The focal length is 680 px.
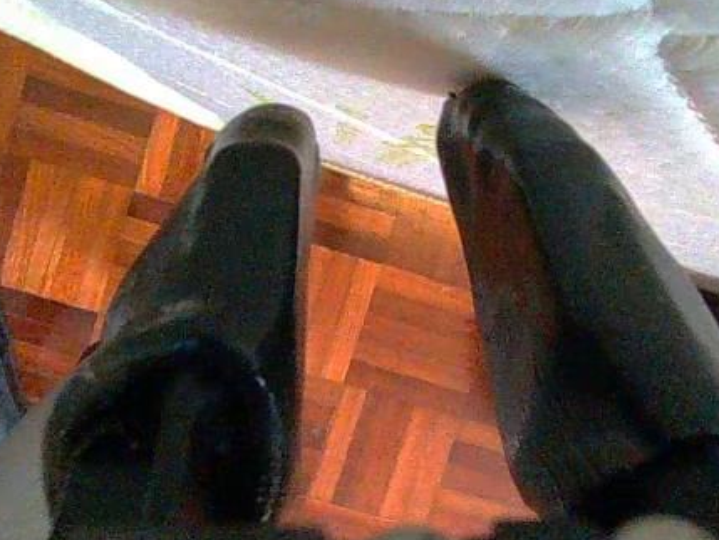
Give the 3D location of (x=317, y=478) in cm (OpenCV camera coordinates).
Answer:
(-4.5, 22.4, 75.2)

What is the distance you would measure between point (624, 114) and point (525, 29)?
1.02 inches

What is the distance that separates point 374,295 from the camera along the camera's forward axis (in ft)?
2.344

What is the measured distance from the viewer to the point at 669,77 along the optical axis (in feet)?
0.240

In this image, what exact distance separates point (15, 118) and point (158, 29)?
1.818 ft

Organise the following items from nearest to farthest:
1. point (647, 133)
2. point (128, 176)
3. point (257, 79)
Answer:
point (647, 133)
point (257, 79)
point (128, 176)

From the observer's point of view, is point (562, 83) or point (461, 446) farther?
point (461, 446)

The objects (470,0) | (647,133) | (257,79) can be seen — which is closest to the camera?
(470,0)

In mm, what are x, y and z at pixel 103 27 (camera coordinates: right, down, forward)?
(-89, -84, 232)

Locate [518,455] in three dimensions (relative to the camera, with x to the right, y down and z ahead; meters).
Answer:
(0.017, 0.020, 0.075)

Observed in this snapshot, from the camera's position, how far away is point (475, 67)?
0.302 ft

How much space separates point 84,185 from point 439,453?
0.462 m

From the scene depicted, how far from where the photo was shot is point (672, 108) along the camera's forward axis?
81 millimetres

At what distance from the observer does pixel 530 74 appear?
0.086 m

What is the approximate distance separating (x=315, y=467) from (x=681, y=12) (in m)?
0.732

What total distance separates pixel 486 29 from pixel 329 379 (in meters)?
0.673

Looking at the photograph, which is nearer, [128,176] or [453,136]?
[453,136]

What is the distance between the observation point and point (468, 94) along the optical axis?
92mm

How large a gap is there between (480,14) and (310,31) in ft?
0.124

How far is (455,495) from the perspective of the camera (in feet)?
2.485

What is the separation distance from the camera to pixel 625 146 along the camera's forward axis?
10.6 centimetres

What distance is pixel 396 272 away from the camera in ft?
2.330

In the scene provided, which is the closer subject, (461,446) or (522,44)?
(522,44)
